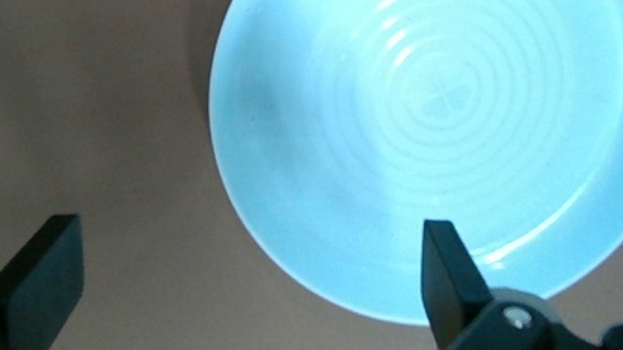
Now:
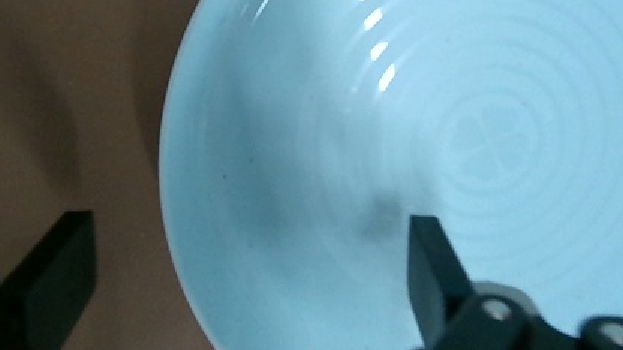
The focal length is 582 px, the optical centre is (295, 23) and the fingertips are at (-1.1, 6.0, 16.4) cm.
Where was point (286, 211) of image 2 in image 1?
[297, 142]
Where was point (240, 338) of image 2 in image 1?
[269, 233]
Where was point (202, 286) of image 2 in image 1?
[242, 194]
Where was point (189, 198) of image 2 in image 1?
[231, 133]
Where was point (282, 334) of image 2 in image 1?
[297, 230]
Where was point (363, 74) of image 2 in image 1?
[350, 43]
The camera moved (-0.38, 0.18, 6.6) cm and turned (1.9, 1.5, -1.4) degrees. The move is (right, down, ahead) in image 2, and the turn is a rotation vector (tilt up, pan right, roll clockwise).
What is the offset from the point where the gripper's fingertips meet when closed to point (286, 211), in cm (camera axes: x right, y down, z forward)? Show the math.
Match in image 1: (297, 142)
Lens distortion: small
With the camera's turn undone = (297, 142) rotated by (-1.9, -1.5, 1.4) degrees = (279, 162)
Shift in y = 162 − 211 = -49 px
Pixels from centre = 162 − 23 = 139 px
Depth = (focal length × move down − pixels from centre × move ahead) / shift = (582 × 0.18 − 139 × 6.6) / (-49) = (104.76 − 917.4) / (-49) = -812.64 / (-49) = 16.6 cm
Right of the camera = (x − centre x) × depth / focal length = (286 − 295) × 16.6 / 582 = -0.3 cm
Down from the camera = (y − centre y) × depth / focal length = (211 − 23) × 16.6 / 582 = 5.4 cm
From the fingertips = (right, down, depth) − fingertips = (-0.3, 5.4, 16.6) − (-1.1, 6.0, 16.4) = (0.8, -0.6, 0.2) cm
Between the fingers? yes
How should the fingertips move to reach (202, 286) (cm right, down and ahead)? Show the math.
Match in image 1: (242, 194)
Lens distortion: small
With the camera's turn undone = (242, 194) rotated by (-1.9, -1.5, 1.4) degrees = (222, 214)
Shift in y = 214 − 286 = -72 px
Pixels from centre = 214 − 23 = 191 px
Depth = (focal length × move down − pixels from centre × move ahead) / shift = (582 × 0.18 − 191 × 6.6) / (-72) = (104.76 − 1260.6) / (-72) = -1155.84 / (-72) = 16.1 cm
Right of the camera = (x − centre x) × depth / focal length = (202 − 295) × 16.1 / 582 = -2.6 cm
Down from the camera = (y − centre y) × depth / focal length = (286 − 23) × 16.1 / 582 = 7.3 cm
From the fingertips = (right, down, depth) − fingertips = (-2.6, 7.3, 16.1) − (-1.1, 6.0, 16.4) = (-1.5, 1.3, -0.3) cm
Between the fingers? maybe
